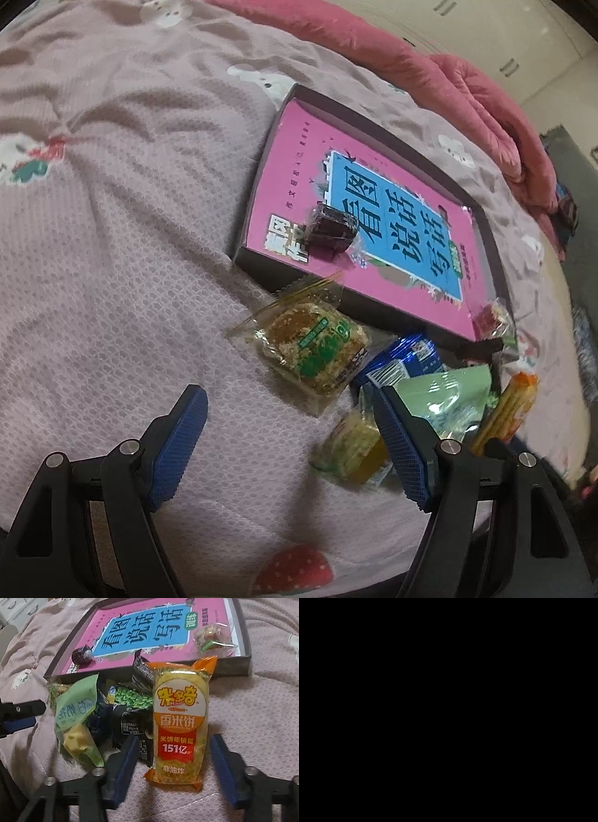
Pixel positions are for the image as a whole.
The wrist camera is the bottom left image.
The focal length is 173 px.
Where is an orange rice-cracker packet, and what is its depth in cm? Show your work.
Position in the image: (179, 727)
Endpoints: (153, 717), (207, 723)
Span in pixels = sqrt((207 - 153)**2 + (723 - 717)**2) = 54 px
Real span ~ 3.7 cm
Distance from the camera = focal length * real span / span in pixels = 173 * 3.7 / 54 = 11.9 cm
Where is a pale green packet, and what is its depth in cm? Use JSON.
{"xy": [77, 713], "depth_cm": 14.2}
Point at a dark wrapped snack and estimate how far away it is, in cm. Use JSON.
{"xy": [81, 656], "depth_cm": 23.6}
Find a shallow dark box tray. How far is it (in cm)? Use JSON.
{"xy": [245, 643], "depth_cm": 16.8}
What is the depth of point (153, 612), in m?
0.29
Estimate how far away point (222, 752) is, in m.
0.09
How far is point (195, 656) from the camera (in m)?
0.20
